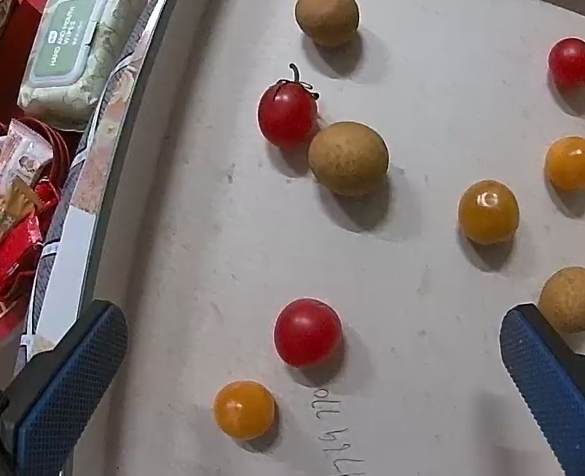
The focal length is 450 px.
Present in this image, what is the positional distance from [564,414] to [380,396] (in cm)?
9.0

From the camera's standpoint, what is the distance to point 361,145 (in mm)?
146

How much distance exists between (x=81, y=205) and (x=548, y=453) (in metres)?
0.228

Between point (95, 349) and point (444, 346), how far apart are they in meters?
0.121

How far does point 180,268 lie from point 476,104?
0.135 m

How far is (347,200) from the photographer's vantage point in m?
0.167

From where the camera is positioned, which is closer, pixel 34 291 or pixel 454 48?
pixel 454 48

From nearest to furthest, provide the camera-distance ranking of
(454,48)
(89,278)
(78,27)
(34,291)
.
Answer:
(89,278) → (454,48) → (34,291) → (78,27)

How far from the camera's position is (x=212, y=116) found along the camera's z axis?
0.176 metres

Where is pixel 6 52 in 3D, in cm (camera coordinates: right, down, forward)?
(-30.1, -18.0, 36.8)

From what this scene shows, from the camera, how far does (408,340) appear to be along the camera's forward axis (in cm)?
16.0

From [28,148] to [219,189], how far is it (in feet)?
0.922

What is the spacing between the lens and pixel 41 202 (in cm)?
35.1

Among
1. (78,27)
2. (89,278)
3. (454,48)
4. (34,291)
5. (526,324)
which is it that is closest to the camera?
(526,324)

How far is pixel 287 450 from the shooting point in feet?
0.529

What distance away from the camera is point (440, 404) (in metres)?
0.156

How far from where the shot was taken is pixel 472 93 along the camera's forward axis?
165 millimetres

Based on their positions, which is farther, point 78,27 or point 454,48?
point 78,27

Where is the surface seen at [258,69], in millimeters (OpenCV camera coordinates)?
(-15, -69, 176)

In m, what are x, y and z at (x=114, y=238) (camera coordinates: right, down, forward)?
(-0.065, 0.002, 0.156)

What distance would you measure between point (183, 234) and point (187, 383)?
59mm

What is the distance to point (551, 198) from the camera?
15.9 cm

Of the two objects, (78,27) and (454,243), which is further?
(78,27)
